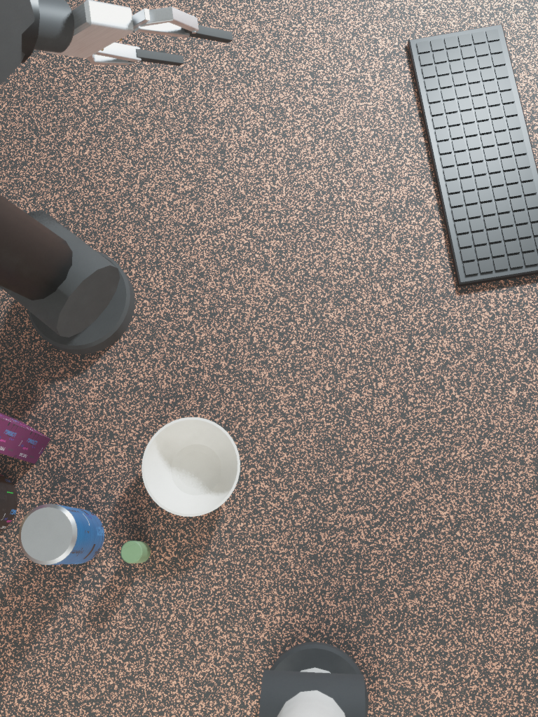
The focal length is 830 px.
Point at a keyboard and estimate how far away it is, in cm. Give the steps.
Position in the image: (479, 152)
Opposite edges: (433, 165), (531, 144)
Size in the image = sqrt((531 - 433)**2 + (165 - 144)**2) = 100 px
Actual size ~ 13.1 cm
Depth = focal length * actual size / size in the image = 830 * 13.1 / 100 = 108.7 cm
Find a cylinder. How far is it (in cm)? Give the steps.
Position in the image: (135, 552)
Opposite edges: (135, 541), (135, 562)
Size in the image = 562 - 541 = 21 px
Actual size ~ 2.4 cm
Depth = focal length * actual size / size in the image = 830 * 2.4 / 21 = 94.9 cm
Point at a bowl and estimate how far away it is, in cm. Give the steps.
Position in the image: (190, 466)
Opposite edges: (190, 417), (190, 516)
Size in the image = 516 - 417 = 99 px
Actual size ~ 11.8 cm
Depth = focal length * actual size / size in the image = 830 * 11.8 / 99 = 98.9 cm
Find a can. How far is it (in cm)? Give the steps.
Position in the image: (60, 535)
Opposite edges: (61, 505), (61, 564)
Size in the image = 564 - 505 = 59 px
Actual size ~ 6.3 cm
Depth = focal length * actual size / size in the image = 830 * 6.3 / 59 = 88.6 cm
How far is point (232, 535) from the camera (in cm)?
101.9
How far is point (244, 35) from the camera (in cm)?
117.8
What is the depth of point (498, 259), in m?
1.058
